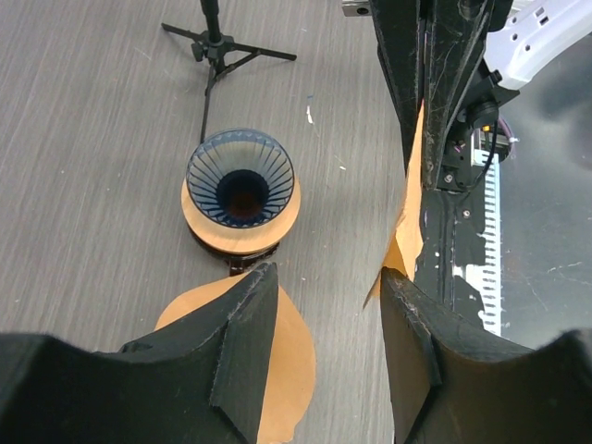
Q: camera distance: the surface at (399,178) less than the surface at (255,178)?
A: No
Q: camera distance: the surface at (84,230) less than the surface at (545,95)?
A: Yes
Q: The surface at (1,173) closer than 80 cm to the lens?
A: Yes
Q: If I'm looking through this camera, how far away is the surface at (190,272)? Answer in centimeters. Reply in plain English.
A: Looking through the camera, the surface at (190,272) is about 48.7 cm away.
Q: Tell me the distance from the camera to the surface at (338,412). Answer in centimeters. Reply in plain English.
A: Judging by eye, the surface at (338,412) is 45.3 cm from the camera.
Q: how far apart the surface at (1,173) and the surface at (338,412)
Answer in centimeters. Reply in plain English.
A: The direct distance between the surface at (1,173) and the surface at (338,412) works out to 48.4 cm.
